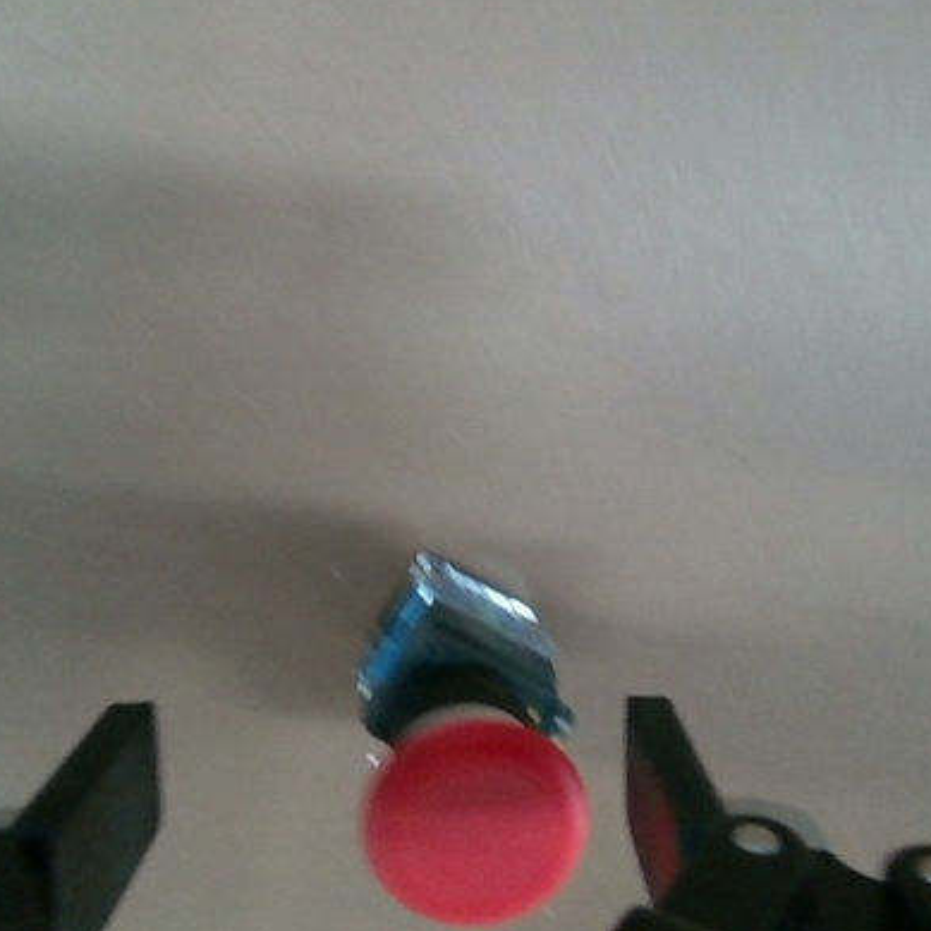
what in-plane offset gets the end effector aligned with the red button in the wrist cam view
Use a full sentence.
Lining up the fingers on the red button means moving them 0.015 meters right and 0.005 meters down.
How far off is the red button from whoever took this picture? Use a full sentence.
Seen from the camera, the red button lies at a depth of 0.150 meters.
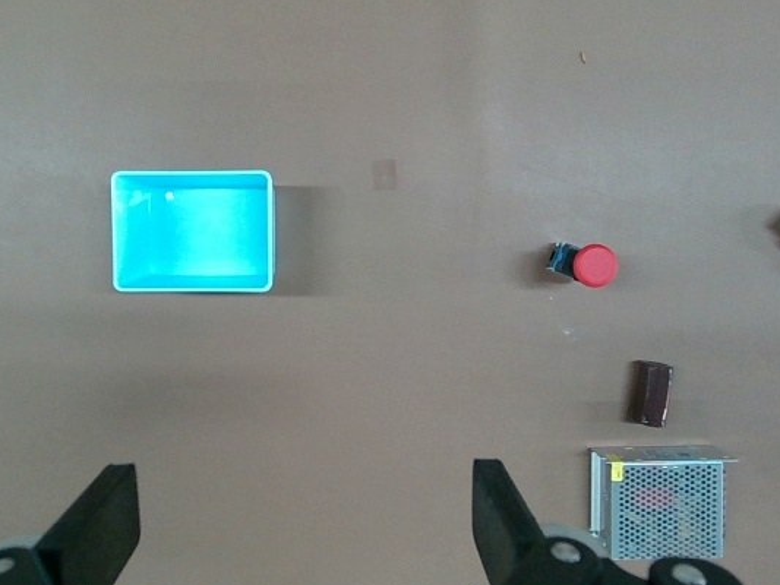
what in-plane offset gets the end effector aligned with the red button in the wrist cam view
Use a full sentence.
Lining up the fingers on the red button means moving them 0.229 meters right and 0.032 meters up.
How far off is the red button from whoever took this picture? Use a full sentence.
Seen from the camera, the red button lies at a depth of 0.495 meters.
